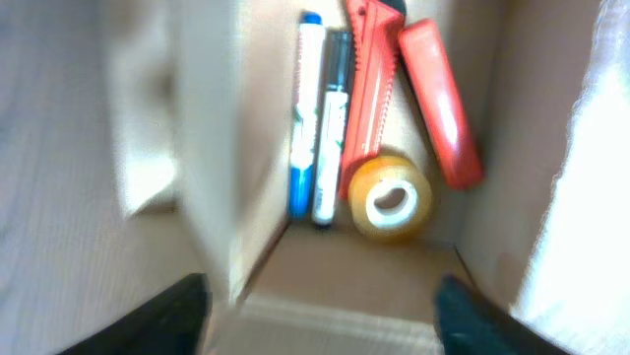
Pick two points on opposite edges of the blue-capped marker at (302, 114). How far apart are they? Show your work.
True span ~ 1.6 cm
Endpoints: (294, 114), (317, 116)
Span in the image = sqrt((317 - 294)**2 + (116 - 114)**2) = 23 px
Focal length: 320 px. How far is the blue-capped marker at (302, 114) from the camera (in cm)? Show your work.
Distance = focal length * true span / span in the image = 320 * 1.6 / 23 = 22.3 cm
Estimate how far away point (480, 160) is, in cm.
21.6
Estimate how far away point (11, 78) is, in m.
0.265
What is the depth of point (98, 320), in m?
0.324
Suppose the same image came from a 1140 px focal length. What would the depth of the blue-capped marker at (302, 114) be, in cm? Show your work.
Distance = focal length * true span / span in the image = 1140 * 1.6 / 23 = 79.3 cm
